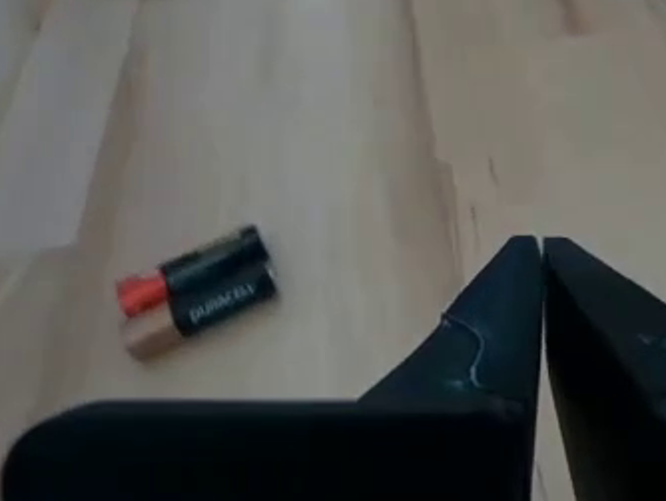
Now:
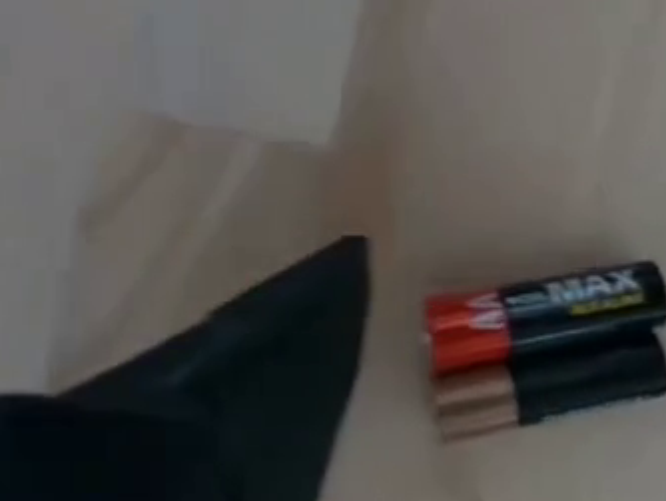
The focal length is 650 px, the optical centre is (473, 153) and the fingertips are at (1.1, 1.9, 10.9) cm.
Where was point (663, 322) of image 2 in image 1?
[259, 248]
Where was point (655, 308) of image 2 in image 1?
[248, 237]
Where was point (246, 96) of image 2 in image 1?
[25, 234]
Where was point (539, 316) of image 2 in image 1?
[180, 263]
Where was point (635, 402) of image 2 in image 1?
[256, 320]
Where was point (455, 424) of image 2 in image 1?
[143, 350]
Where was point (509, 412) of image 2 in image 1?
[171, 326]
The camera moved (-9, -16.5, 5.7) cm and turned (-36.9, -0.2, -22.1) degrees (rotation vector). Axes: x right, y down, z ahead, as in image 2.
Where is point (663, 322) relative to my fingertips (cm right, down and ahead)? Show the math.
Match in image 1: (259, 248)
Lens distortion: small
Corrected for the turn = (259, 248) rotated by (36.9, 0.2, 22.1) degrees = (293, -301)
Disparity in y = -301 - 322 = -623 px
Pixels from centre = -301 - 153 = -454 px
Depth = (focal length × move down - pixels from centre × move ahead) / disparity = (650 × (-16.5) - (-454) × 5.7) / (-623) = (-10725 - (-2587.8)) / (-623) = -8137.2 / (-623) = 13.1 cm
Right of the camera = (x - centre x) × depth / focal length = (663 - 473) × 13.1 / 650 = 3.8 cm
Down from the camera = (y - centre y) × depth / focal length = (322 - 153) × 13.1 / 650 = 3.4 cm
Offset = (right, down, depth) - fingertips = (3.8, 3.4, 13.1) - (1.1, 1.9, 10.9) = (2.7, 1.5, 2.2) cm
Is that point where the fingertips would close? no
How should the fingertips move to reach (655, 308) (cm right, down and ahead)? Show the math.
Match in image 1: (248, 237)
Lens distortion: small
Corrected for the turn = (248, 237) rotated by (36.9, 0.2, 22.1) degrees = (283, -322)
Disparity in y = -322 - 308 = -630 px
Pixels from centre = -322 - 153 = -475 px
Depth = (focal length × move down - pixels from centre × move ahead) / disparity = (650 × (-16.5) - (-475) × 5.7) / (-630) = (-10725 - (-2707.5)) / (-630) = -8017.5 / (-630) = 12.7 cm
Right of the camera = (x - centre x) × depth / focal length = (655 - 473) × 12.7 / 650 = 3.6 cm
Down from the camera = (y - centre y) × depth / focal length = (308 - 153) × 12.7 / 650 = 3.0 cm
Offset = (right, down, depth) - fingertips = (3.6, 3.0, 12.7) - (1.1, 1.9, 10.9) = (2.5, 1.1, 1.8) cm
Is that point where the fingertips would close? maybe
